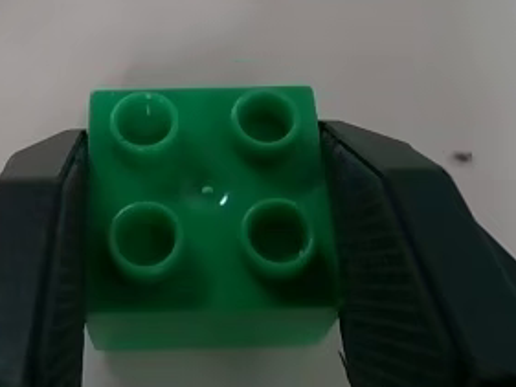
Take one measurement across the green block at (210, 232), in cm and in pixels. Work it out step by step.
Physical size ≈ 3.5 cm
Edge pixels: (208, 89), (213, 348)
Size in the image = √((213 − 208)² + (348 − 89)²) = 259 px
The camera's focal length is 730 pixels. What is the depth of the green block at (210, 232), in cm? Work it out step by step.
Distance = focal length × physical size / size in the image = 730 × 3.5 / 259 = 9.9 cm
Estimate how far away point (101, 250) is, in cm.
9.0
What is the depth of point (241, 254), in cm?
9.0
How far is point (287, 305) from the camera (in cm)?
8.7
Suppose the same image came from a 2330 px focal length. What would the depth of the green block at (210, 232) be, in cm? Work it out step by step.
Distance = focal length × physical size / size in the image = 2330 × 3.5 / 259 = 31.5 cm
